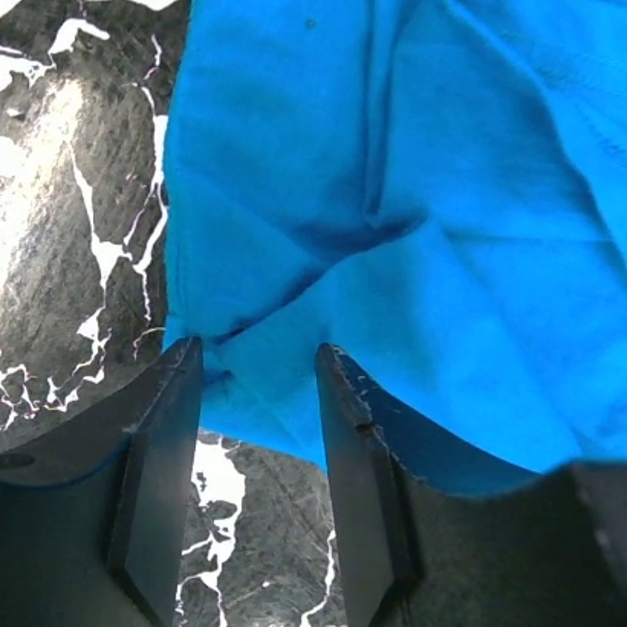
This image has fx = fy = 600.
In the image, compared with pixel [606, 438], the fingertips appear higher.
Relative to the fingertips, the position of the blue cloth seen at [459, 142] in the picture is higher.
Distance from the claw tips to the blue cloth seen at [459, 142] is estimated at 2.9 in.
